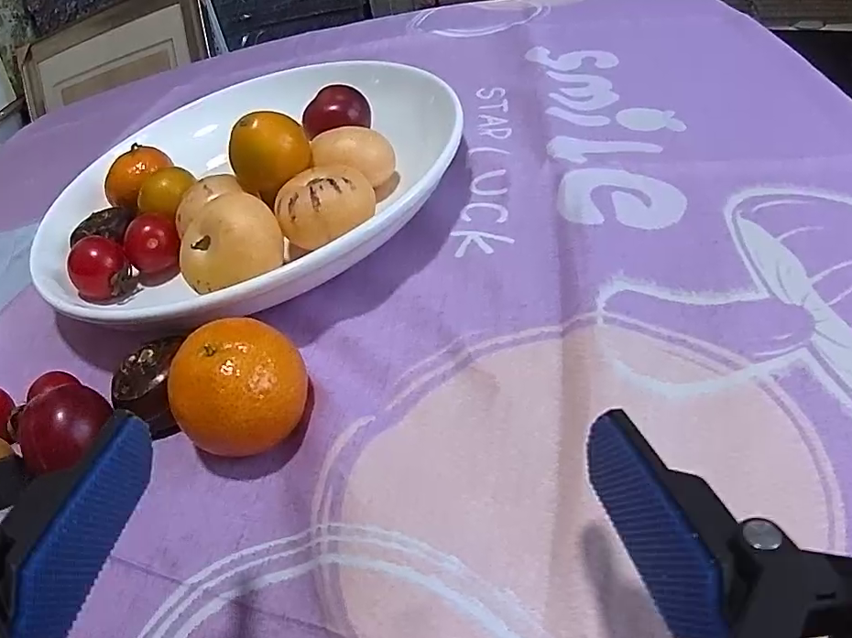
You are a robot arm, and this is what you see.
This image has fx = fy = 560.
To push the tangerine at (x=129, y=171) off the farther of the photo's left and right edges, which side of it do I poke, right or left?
Left

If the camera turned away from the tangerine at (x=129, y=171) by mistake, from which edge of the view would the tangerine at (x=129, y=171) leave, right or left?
Left

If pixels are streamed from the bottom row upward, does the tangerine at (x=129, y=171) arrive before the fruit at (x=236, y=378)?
No

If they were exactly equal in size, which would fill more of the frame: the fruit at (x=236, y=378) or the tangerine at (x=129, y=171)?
The fruit

